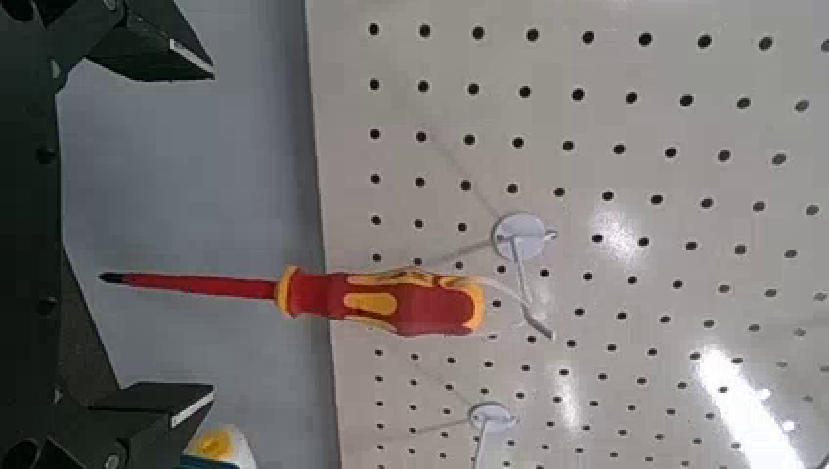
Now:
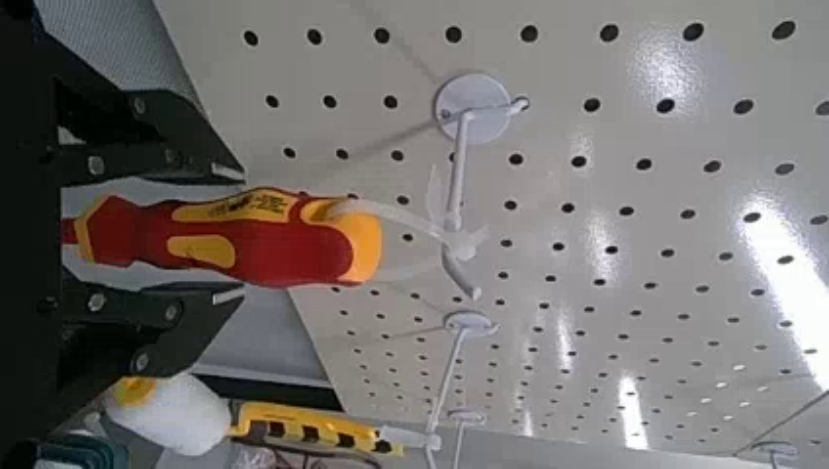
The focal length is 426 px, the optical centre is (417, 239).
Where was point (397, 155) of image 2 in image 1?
[459, 264]
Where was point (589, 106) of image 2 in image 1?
[596, 239]
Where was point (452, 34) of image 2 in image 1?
[512, 188]
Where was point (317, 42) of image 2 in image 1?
[421, 185]
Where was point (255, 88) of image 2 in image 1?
[366, 209]
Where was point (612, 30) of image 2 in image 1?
[610, 195]
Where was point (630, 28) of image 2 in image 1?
[620, 195]
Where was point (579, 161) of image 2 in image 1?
[588, 276]
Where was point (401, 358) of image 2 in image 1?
[422, 456]
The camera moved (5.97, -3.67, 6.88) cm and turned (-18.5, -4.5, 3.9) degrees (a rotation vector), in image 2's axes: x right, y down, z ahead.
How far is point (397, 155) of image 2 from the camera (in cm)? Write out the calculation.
Same point in image 1: (459, 264)
Lens distortion: small
With the camera's turn undone = (459, 264) rotated by (18.5, 4.5, -3.9) degrees = (492, 119)
Disparity in x = 492 - 397 = 95 px
Pixels from centre = 492 - 417 = 75 px
Depth = (focal length × move right - pixels from centre × move ahead) / disparity = (426 × 5.97 - 75 × 6.88) / 95 = (2543.22 - 516) / 95 = 2027.22 / 95 = 21.3 cm
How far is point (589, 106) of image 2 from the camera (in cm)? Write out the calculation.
Same point in image 1: (596, 239)
Lens distortion: small
With the camera's turn undone = (596, 239) rotated by (18.5, 4.5, -3.9) degrees = (644, 79)
Disparity in x = 644 - 589 = 55 px
Pixels from centre = 644 - 417 = 227 px
Depth = (focal length × move right - pixels from centre × move ahead) / disparity = (426 × 5.97 - 227 × 6.88) / 55 = (2543.22 - 1561.76) / 55 = 981.46 / 55 = 17.8 cm
